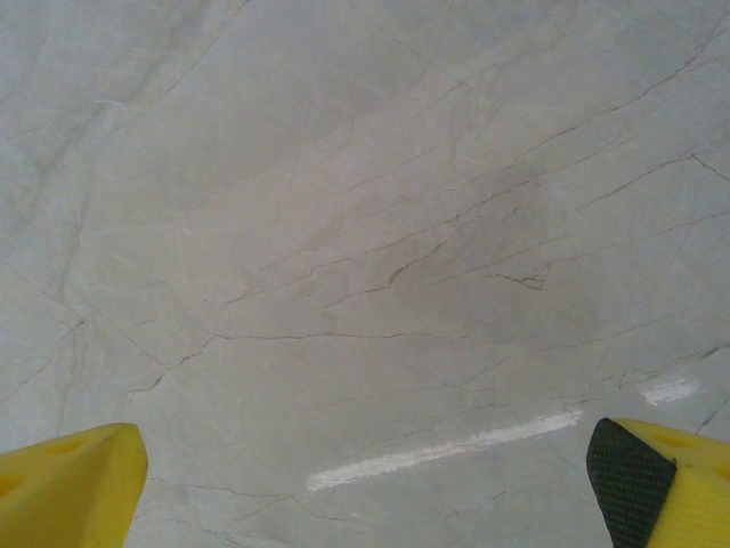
### Depth ordering question: the table @ (343, 228) in front of the spot at pixel (290, 474) relative to the camera?
yes

### Kindly provide the distance between the table @ (343, 228) and the spot at pixel (329, 445). I need it in centimeters. Round it.
10cm

### What's the camera's distance to the spot at pixel (356, 71), in centimeters? Round it.
17cm

### What's the distance to the spot at pixel (168, 80) from the camera position, in centimeters? Round it.
20cm

### I need to know: is the spot at pixel (78, 355) over 15cm from the camera?
yes

### Estimate the real-world distance between the spot at pixel (217, 143) and the spot at pixel (290, 474). I need it in centimeters. Round it.
16cm

